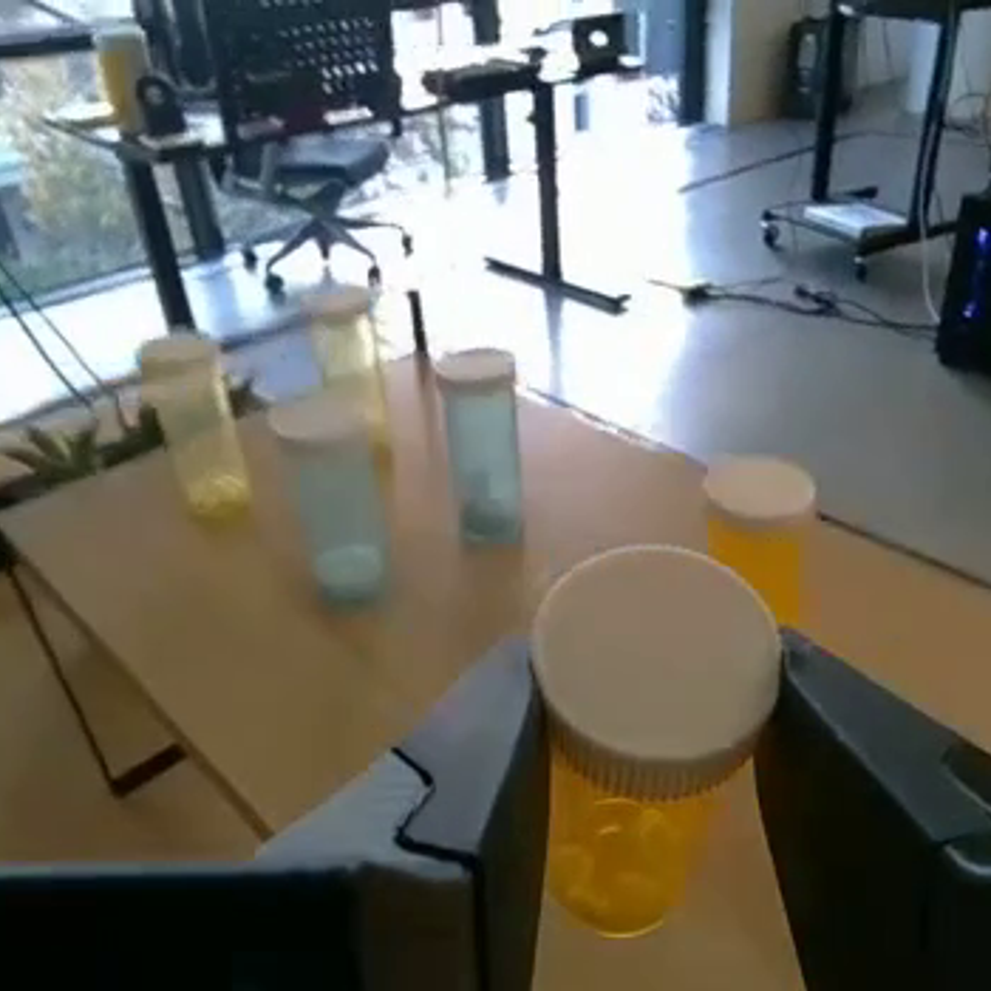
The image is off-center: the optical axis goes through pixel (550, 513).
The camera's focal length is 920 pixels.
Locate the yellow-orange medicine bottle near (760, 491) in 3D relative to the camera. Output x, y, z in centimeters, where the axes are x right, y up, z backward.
(4.5, 0.4, -21.4)

